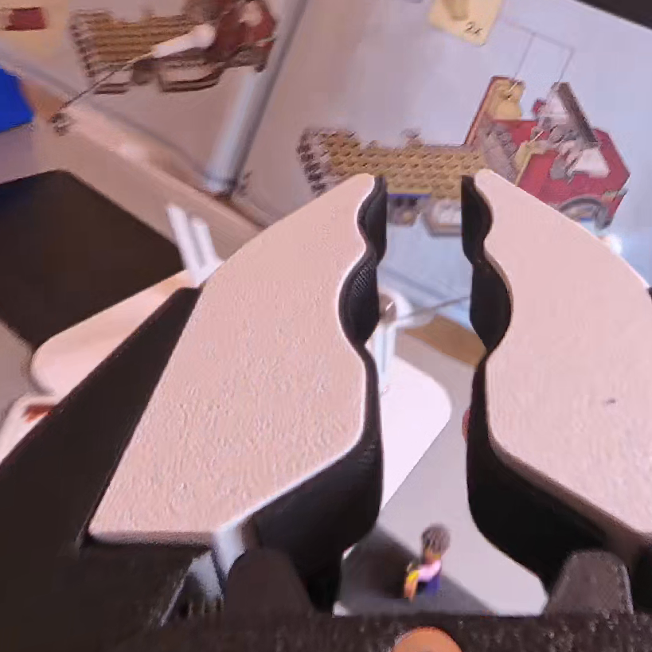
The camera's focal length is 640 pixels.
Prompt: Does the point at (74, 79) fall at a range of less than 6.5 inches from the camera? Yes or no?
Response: no

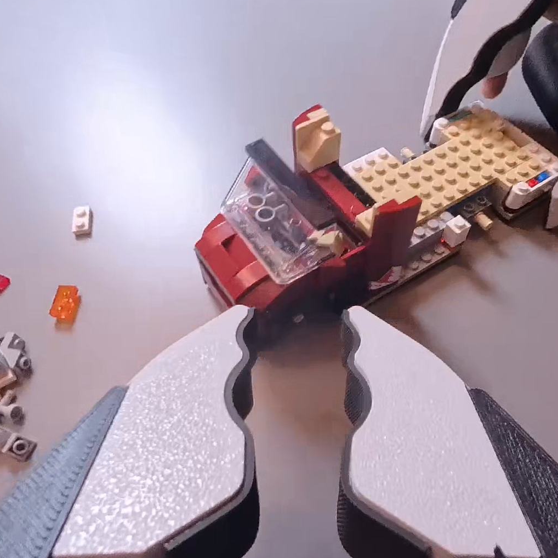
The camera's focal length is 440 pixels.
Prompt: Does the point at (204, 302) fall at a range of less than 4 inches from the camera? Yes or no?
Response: no

